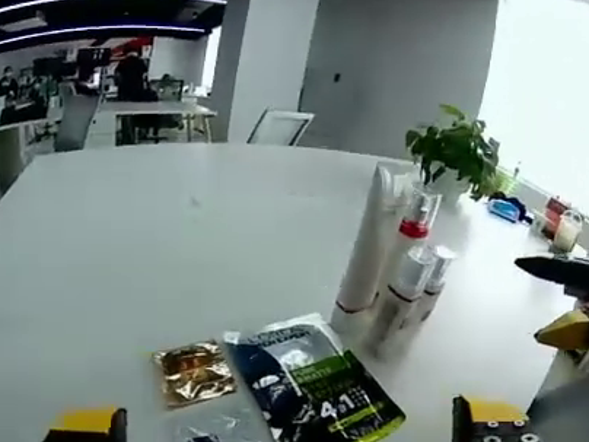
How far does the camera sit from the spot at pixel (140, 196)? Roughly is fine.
56 cm
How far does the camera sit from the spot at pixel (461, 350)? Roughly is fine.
32 cm
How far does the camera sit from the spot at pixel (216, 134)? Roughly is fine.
298 cm
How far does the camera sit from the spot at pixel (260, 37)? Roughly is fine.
251 cm
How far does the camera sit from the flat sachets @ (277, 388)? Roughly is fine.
24 cm
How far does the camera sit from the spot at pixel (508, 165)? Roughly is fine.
203 cm
